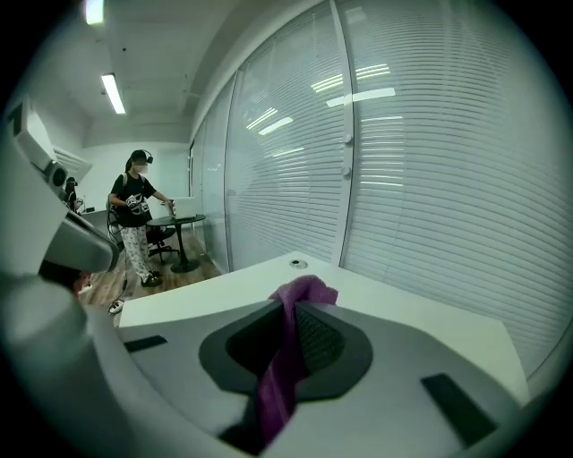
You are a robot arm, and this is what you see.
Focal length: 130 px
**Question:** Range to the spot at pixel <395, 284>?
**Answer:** Its depth is about 13.8 in.

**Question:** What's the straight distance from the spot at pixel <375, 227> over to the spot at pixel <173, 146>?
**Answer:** Around 191.8 in, point to point.

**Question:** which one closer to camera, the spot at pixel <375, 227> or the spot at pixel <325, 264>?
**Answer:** The spot at pixel <375, 227>, by the look of it.

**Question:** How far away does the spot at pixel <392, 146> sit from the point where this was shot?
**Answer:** Roughly 11.9 in from the viewpoint.

